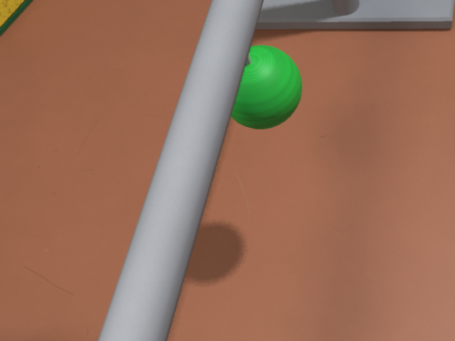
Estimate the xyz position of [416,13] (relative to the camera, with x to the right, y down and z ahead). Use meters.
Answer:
(0.143, -0.118, 0.453)

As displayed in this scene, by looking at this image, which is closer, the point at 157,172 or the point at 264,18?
the point at 157,172

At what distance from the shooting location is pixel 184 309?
1.310ft

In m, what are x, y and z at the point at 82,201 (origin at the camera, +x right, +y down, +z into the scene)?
(-0.112, 0.024, 0.467)

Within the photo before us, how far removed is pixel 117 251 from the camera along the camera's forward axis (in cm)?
43.5

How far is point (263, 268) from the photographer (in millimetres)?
398

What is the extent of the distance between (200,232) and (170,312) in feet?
0.768

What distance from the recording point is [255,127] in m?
0.284

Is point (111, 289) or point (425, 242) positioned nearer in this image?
point (425, 242)

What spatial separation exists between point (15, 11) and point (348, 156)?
37.5cm

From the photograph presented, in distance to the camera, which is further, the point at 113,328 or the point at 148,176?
the point at 148,176

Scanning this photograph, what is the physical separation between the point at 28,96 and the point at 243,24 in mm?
357

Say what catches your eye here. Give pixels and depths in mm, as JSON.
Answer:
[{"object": "ball", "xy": [267, 89], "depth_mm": 268}]

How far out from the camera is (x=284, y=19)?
1.599 ft

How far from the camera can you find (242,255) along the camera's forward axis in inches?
16.02

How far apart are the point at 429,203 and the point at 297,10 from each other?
0.195 metres

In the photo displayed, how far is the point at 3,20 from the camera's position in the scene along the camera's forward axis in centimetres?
59.1

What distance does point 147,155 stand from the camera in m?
0.472
